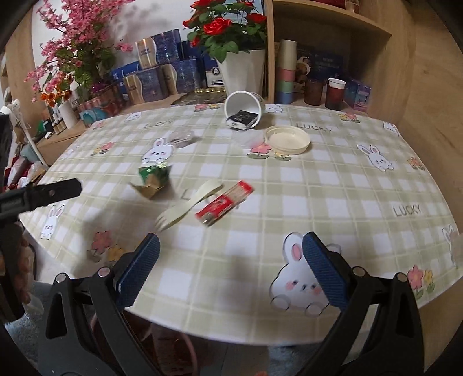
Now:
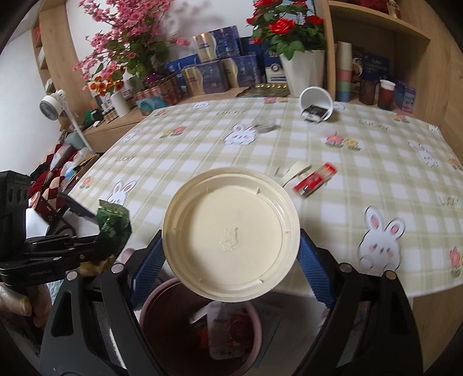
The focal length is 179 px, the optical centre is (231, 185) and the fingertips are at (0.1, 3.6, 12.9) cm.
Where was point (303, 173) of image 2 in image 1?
[211, 195]
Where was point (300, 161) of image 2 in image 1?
[211, 180]
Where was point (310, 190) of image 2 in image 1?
[214, 217]
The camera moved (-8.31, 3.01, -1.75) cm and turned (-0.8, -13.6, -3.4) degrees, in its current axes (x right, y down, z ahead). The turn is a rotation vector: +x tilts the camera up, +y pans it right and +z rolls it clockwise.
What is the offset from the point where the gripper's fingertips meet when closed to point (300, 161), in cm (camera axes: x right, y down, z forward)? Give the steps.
In image 1: (211, 180)
Lens distortion: too large to triangulate
Estimated depth ≈ 28.4 cm
Right of the camera ≈ 11.6 cm
Down from the camera ≈ -4.0 cm
From the fingertips = (right, down, depth) - fingertips = (11.6, -4.0, 28.4) - (0.1, 3.6, 12.9) = (11.5, -7.6, 15.5) cm
Between the fingers? no
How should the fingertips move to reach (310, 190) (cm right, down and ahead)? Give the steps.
In image 1: (214, 217)
Lens distortion: too large to triangulate
Estimated depth ≈ 23.7 cm
Right of the camera ≈ 11.1 cm
Down from the camera ≈ 0.8 cm
From the fingertips = (right, down, depth) - fingertips = (11.1, 0.8, 23.7) - (0.1, 3.6, 12.9) = (11.0, -2.8, 10.8) cm
Between the fingers? no
